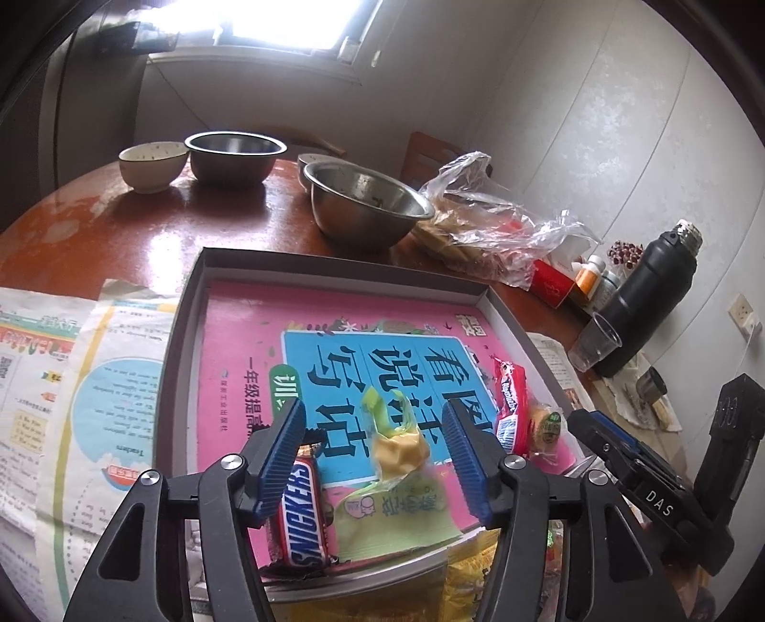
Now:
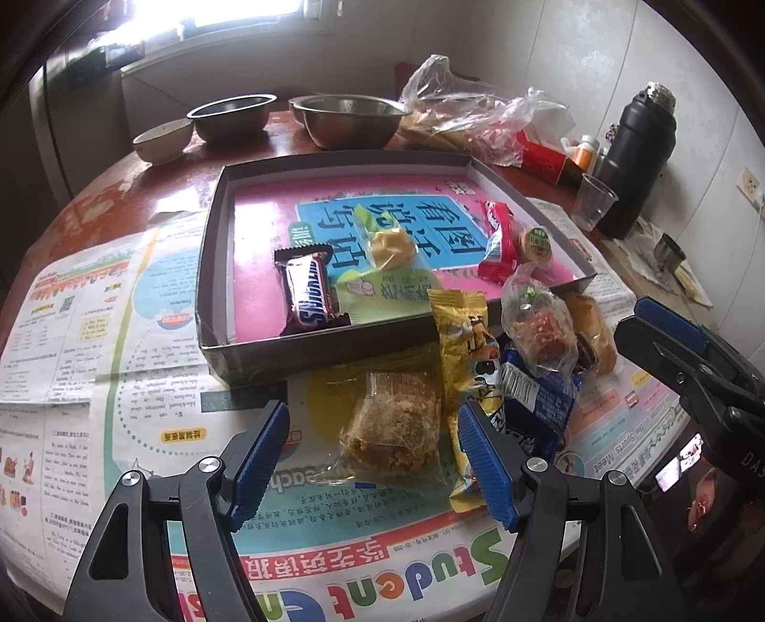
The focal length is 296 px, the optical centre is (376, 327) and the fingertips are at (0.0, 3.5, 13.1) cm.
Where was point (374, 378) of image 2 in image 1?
out of view
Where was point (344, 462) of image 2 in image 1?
out of view
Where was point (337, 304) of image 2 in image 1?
[335, 543]
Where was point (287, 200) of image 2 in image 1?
[272, 319]
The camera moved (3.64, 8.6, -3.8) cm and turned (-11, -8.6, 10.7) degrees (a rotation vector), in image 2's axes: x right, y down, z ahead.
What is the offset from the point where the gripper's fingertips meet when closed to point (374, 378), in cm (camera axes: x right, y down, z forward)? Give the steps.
Same point in image 1: out of view, so can't triangulate
Depth: about 13.7 cm
Right of the camera = (x - centre x) * depth / focal length = (374 - 376) * 13.7 / 296 = -0.1 cm
Down from the camera = (y - centre y) * depth / focal length = (378 - 327) * 13.7 / 296 = 2.4 cm
From the fingertips = (right, down, depth) - fingertips = (-0.1, 2.4, 13.7) - (0.0, 3.5, 13.1) = (-0.1, -1.1, 0.6) cm
Is that point where the fingertips would close? maybe
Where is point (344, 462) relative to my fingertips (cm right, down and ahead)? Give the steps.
Same point in image 1: out of view, so can't triangulate
Depth: about 12.7 cm
Right of the camera: about -1.5 cm
Down from the camera: about 6.3 cm
From the fingertips = (right, down, depth) - fingertips = (-1.5, 6.3, 12.7) - (0.0, 3.5, 13.1) = (-1.5, 2.8, -0.4) cm
Is that point where the fingertips would close? no
